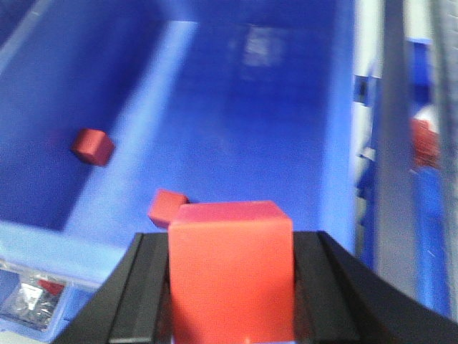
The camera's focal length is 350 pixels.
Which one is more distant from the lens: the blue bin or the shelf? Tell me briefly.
the shelf
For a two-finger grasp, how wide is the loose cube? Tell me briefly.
47 mm or so.
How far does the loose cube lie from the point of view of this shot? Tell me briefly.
The depth is 447 mm.
